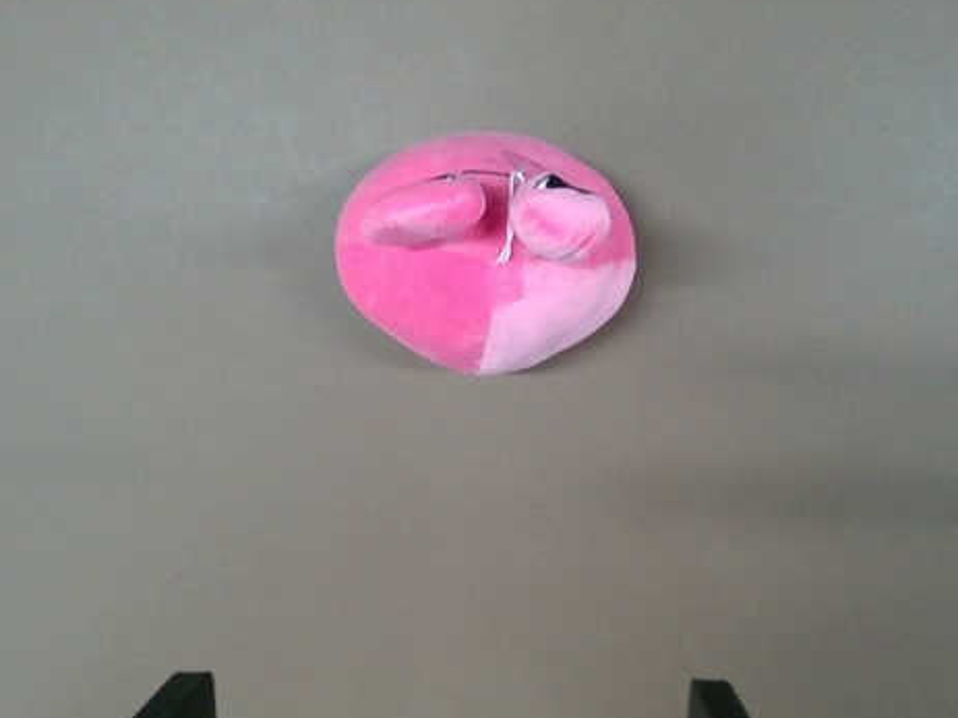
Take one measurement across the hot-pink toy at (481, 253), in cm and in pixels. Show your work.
True size ≈ 18.1 cm
Edge pixels: (336, 253), (634, 253)
Size in pixels = 634 - 336 = 298 px
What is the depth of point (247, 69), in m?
0.54
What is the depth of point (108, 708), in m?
0.67
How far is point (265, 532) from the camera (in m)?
0.62
